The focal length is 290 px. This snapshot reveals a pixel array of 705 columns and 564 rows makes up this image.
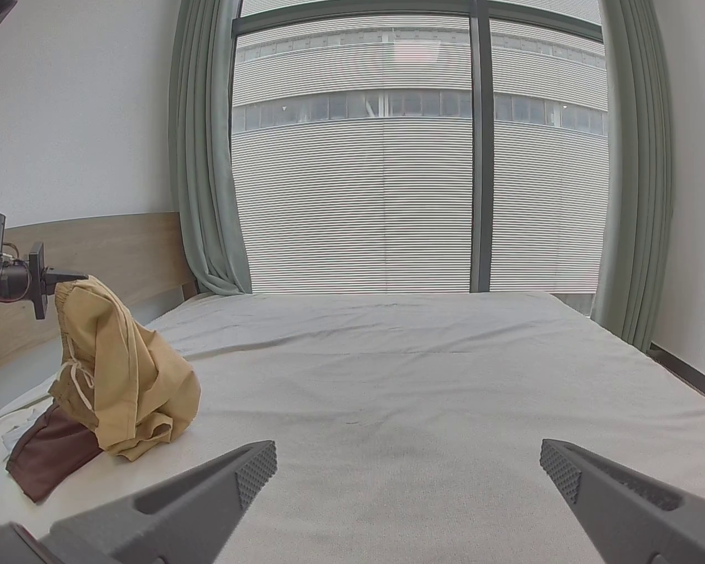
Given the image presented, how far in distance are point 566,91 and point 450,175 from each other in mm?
844

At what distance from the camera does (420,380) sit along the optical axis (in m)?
0.648

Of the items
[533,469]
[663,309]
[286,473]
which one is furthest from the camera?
[663,309]

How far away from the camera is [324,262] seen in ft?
5.373

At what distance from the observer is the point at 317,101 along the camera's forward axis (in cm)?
146.0

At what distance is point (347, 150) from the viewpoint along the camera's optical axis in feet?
4.908

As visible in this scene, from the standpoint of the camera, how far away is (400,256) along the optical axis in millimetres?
1577

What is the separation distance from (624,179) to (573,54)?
31.75 inches

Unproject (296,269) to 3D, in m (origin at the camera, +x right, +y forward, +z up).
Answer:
(-0.319, 1.664, 0.074)

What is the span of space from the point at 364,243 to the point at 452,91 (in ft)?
3.224

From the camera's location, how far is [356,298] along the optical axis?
1.436 m

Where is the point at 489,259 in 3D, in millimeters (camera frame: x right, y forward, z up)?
(697, 1369, 122)

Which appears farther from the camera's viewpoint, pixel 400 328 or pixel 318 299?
pixel 318 299

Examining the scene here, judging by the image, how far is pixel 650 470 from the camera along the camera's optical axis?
0.792 ft

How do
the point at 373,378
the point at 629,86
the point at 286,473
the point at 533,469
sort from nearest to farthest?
the point at 533,469 → the point at 286,473 → the point at 373,378 → the point at 629,86

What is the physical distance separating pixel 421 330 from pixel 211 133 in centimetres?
144.4

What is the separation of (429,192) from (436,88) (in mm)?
593

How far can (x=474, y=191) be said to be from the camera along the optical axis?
1410mm

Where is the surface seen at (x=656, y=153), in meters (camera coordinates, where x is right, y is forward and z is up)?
(1.583, 0.937, 0.743)

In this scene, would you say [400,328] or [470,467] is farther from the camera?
[400,328]

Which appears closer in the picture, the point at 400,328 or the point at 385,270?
the point at 400,328

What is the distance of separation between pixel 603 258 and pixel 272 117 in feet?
6.503

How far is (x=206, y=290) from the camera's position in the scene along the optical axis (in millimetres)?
1595
